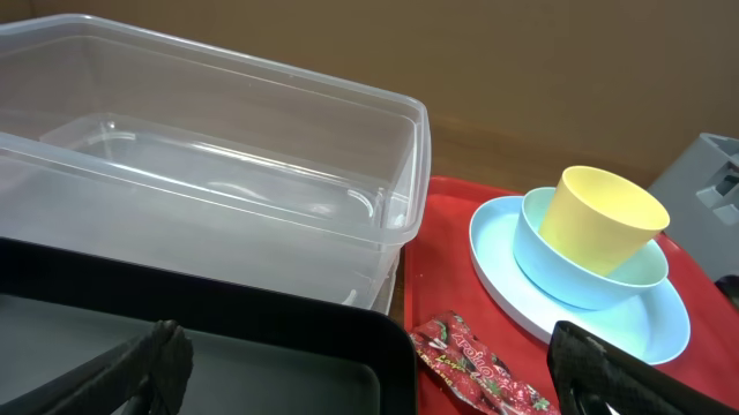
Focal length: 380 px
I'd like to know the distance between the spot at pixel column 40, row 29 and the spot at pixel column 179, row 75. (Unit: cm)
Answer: 9.9
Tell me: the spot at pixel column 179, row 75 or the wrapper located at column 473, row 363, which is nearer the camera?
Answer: wrapper located at column 473, row 363
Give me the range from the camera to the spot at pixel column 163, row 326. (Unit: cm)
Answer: 8.6
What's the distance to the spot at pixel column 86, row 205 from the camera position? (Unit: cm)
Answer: 21.7
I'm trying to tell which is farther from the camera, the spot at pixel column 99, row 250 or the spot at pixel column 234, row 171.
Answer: spot at pixel column 234, row 171
